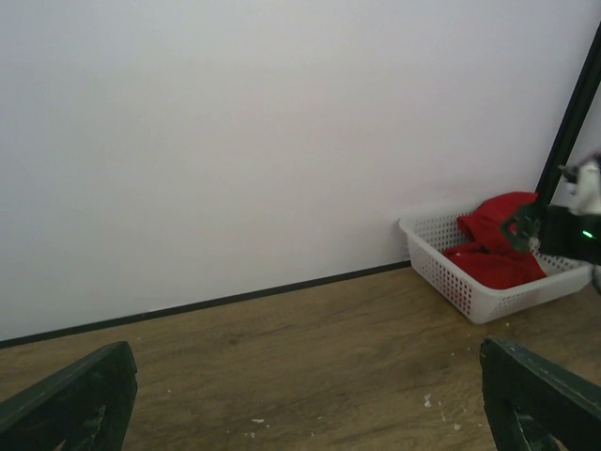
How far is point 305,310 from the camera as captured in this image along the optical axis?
66.3cm

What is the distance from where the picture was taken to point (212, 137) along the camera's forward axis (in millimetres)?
564

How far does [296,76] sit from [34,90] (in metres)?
0.35

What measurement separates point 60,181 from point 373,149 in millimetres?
504

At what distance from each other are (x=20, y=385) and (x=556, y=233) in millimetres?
751

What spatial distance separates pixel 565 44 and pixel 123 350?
91.9 centimetres

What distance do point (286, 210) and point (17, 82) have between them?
1.375 ft

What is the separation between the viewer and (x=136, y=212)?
578 millimetres

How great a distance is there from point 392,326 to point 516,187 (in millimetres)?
497

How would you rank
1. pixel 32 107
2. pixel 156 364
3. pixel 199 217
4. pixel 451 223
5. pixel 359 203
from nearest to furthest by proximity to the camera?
pixel 32 107 < pixel 156 364 < pixel 199 217 < pixel 359 203 < pixel 451 223

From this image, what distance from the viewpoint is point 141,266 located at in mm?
625

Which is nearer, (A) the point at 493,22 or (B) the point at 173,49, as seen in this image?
(B) the point at 173,49

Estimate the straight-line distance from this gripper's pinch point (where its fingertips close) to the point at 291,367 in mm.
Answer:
490

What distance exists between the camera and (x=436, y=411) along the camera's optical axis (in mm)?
496

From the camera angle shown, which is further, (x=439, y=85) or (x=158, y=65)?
(x=439, y=85)

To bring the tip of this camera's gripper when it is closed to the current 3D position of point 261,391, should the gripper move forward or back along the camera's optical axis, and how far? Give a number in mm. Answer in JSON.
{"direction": "forward", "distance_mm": 420}

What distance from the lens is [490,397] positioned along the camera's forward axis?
3.50 inches

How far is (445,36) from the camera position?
0.61 metres

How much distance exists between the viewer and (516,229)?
0.50m

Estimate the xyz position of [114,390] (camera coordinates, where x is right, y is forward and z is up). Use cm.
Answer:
(-4.4, 8.5, -3.8)

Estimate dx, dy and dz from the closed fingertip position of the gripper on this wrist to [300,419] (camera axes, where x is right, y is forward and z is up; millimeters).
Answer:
(-5, 385, -216)

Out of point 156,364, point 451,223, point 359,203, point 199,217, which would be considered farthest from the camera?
point 451,223

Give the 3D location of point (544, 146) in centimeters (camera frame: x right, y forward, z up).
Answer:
(54.5, 82.7, 18.8)

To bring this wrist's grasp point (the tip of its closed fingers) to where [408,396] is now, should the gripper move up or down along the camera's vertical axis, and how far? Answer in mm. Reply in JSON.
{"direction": "down", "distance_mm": 201}

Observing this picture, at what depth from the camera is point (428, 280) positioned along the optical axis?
28.49 inches

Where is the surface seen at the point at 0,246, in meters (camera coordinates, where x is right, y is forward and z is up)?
(-0.445, 0.533, -0.026)

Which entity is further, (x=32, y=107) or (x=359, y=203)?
(x=359, y=203)
